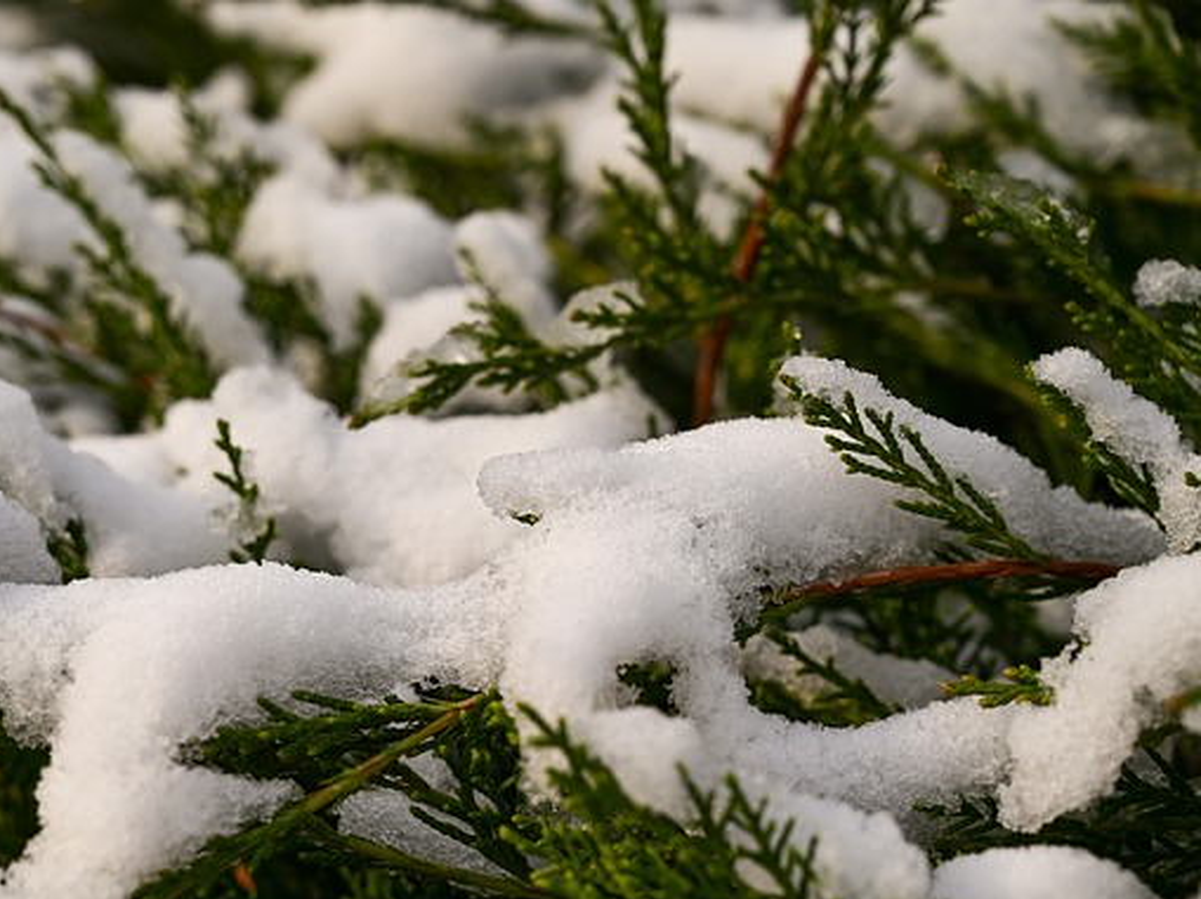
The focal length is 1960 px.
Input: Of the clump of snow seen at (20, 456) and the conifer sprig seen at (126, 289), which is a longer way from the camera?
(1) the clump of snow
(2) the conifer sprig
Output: 2
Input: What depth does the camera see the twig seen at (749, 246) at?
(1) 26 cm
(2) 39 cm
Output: 2
